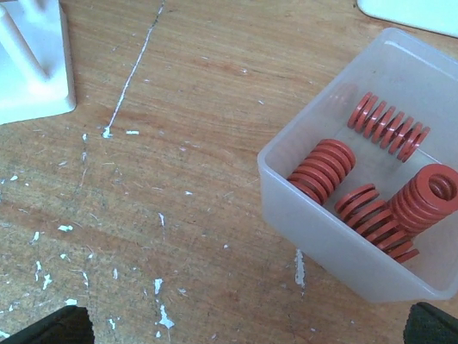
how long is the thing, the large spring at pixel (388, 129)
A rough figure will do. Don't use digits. five centimetres
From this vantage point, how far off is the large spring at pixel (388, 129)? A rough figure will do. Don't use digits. twenty-four centimetres
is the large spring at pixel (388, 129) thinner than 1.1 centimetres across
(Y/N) N
